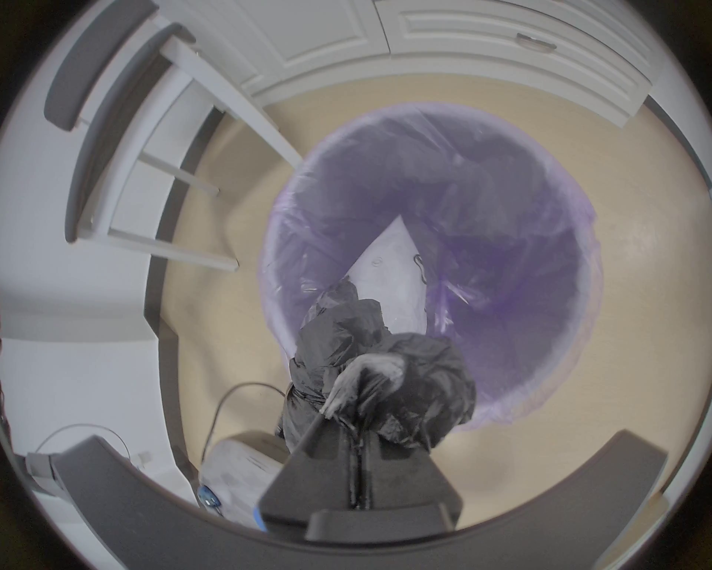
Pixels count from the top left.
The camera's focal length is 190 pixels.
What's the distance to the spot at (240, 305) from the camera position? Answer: 49.4 cm.
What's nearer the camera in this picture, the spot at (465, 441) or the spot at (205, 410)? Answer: The spot at (465, 441).
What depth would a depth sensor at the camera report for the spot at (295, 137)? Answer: 50.0 cm.
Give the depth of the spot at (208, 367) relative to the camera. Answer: 53.7 cm.
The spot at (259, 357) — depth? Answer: 45.5 cm.
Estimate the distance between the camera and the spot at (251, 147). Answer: 57.3 cm.
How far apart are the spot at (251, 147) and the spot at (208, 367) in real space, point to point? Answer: 81.0 cm.
